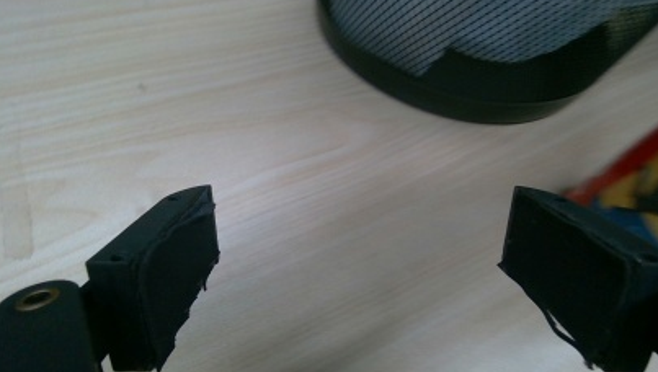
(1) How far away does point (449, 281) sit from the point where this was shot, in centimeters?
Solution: That's 15 centimeters.
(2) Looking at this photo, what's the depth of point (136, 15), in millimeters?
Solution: 214 millimeters.
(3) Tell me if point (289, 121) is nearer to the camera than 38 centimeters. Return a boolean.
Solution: True
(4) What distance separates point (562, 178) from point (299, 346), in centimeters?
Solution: I'd say 16 centimeters.
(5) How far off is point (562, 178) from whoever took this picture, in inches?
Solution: Roughly 7 inches.
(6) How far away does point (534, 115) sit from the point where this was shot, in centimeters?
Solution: Approximately 19 centimeters.
